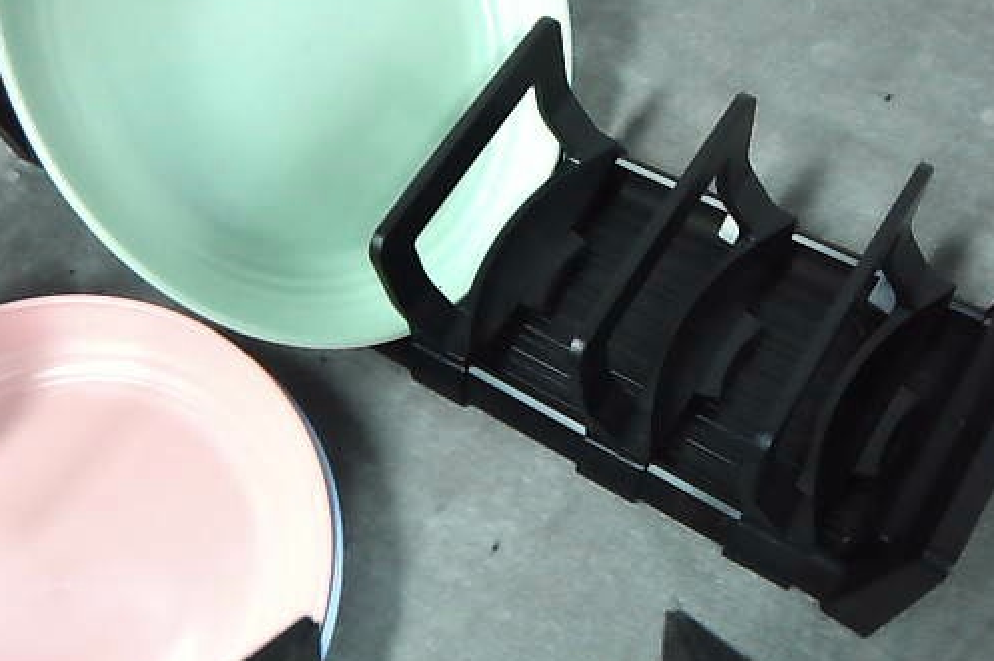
To bring the black rack at 732,411 to the horizontal middle of the image, push it to the left.
For the pale green plate at 253,131 to get to the pink plate at 53,553, it must be dragged across the image to the left.
Along the image's vertical axis, the pink plate at 53,553 is displaced from the pale green plate at 253,131 in this direction: down.
Along the image's vertical axis, the pale green plate at 253,131 is displaced from the black rack at 732,411 in this direction: up.
